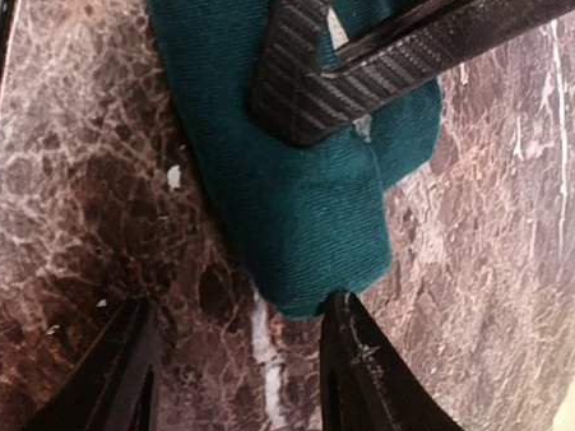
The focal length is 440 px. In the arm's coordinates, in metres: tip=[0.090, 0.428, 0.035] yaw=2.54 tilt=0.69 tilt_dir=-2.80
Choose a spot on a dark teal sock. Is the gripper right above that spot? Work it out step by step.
Dark teal sock: pixel (301, 211)
Where the gripper would land: (197, 278)
Offset right in the picture ≈ 0.014 m
Offset up in the picture ≈ 0.019 m
Picture right, in the arm's axes = (cos(yaw), sin(yaw)) = (cos(2.54), sin(2.54)) = (-0.824, 0.566)
Picture up, in the arm's axes = (-sin(yaw), cos(yaw)) = (-0.566, -0.824)
Move = offset right × picture right + offset up × picture up = 0.014 × (-0.824, 0.566) + 0.019 × (-0.566, -0.824) = (-0.022, -0.008) m
Target = tip + move = (0.090, 0.428) + (-0.022, -0.008) = (0.068, 0.420) m
Distance to move = √((-0.022)² + (-0.008)²) = 0.023 m
Lined up (within 0.02 m)? 0.023 ≥ 0.02, so no
